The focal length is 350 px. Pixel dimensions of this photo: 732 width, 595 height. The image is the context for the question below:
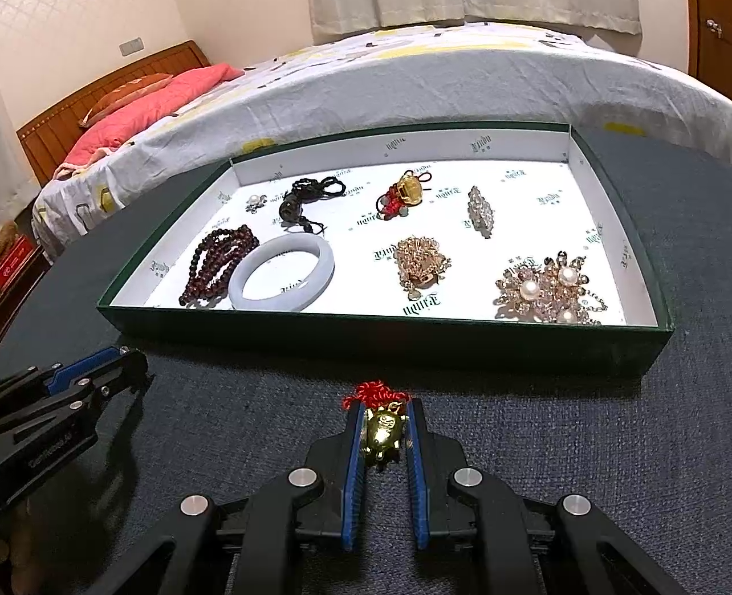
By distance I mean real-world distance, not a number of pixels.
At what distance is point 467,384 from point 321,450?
0.238 ft

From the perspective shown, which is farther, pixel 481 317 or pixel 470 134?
pixel 470 134

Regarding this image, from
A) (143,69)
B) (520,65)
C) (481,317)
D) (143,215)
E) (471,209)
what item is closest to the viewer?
(481,317)

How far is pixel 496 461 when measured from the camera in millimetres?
112

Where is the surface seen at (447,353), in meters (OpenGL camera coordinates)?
(0.032, -0.021, -0.133)

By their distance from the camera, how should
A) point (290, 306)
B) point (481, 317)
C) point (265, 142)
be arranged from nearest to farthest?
point (481, 317) → point (290, 306) → point (265, 142)

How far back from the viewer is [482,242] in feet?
0.643

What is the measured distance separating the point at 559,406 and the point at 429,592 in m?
0.087

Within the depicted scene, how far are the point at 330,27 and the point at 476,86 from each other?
1602 millimetres

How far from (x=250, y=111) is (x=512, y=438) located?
618mm

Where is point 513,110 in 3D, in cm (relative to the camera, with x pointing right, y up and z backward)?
(19.5, 26.0, -40.0)

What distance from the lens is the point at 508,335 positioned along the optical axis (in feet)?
0.378

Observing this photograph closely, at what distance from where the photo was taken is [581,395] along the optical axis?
0.120m

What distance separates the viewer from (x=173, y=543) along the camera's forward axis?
0.168ft

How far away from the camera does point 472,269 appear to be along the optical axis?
0.182 m

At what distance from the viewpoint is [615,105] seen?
33.7cm

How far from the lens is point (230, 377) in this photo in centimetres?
17.2

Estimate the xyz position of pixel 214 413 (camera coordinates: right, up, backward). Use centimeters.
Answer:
(-7.7, -5.7, -15.8)

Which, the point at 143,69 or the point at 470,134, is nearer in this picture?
the point at 470,134

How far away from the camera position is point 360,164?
306 millimetres

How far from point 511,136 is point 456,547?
0.929ft

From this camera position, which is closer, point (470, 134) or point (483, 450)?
point (483, 450)

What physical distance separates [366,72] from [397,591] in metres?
0.559
